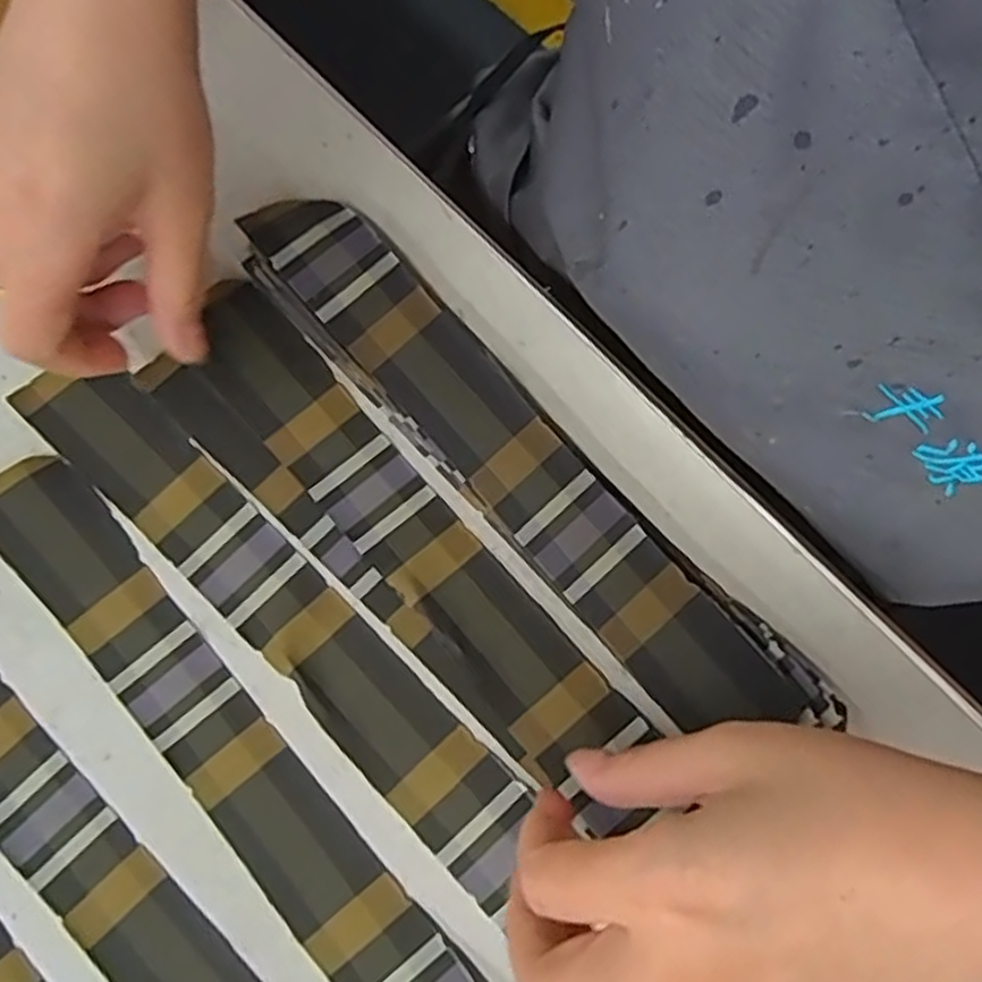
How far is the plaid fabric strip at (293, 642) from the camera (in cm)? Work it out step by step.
Endpoints: (33, 383), (507, 895)
Physical span: about 24.5 cm
Span in the image = sqrt((507 - 33)^2 + (895 - 383)^2) = 698 px
Focal length: about 800 px
Distance = focal length * physical span / span in the image = 800 * 24.5 / 698 = 28.1 cm
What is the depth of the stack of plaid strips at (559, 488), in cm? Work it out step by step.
Endpoints: (260, 208), (767, 718)
Physical span: about 25.6 cm
Span in the image = sqrt((767 - 260)^2 + (718 - 208)^2) = 719 px
Distance = focal length * physical span / span in the image = 800 * 25.6 / 719 = 28.5 cm
